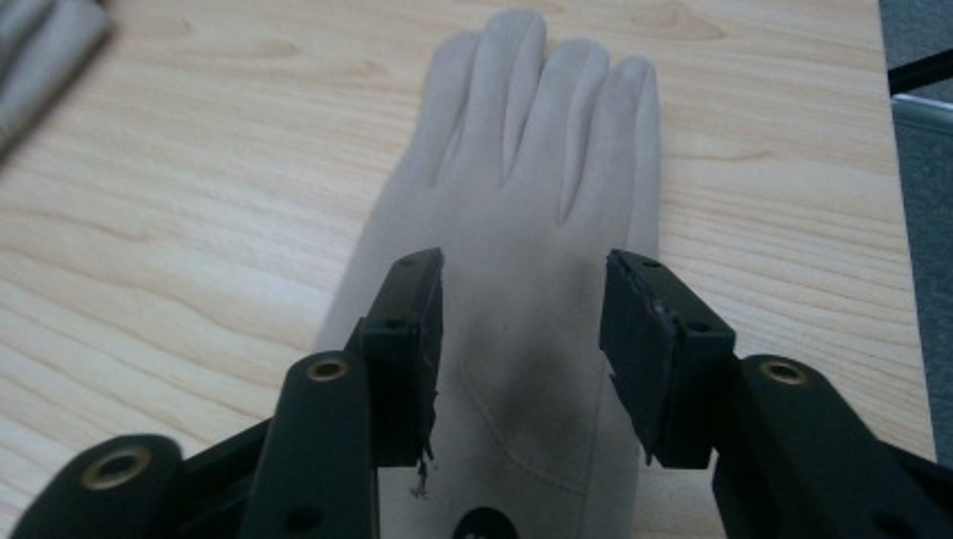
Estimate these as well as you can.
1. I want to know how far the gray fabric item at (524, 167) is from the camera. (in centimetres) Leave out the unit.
15.0
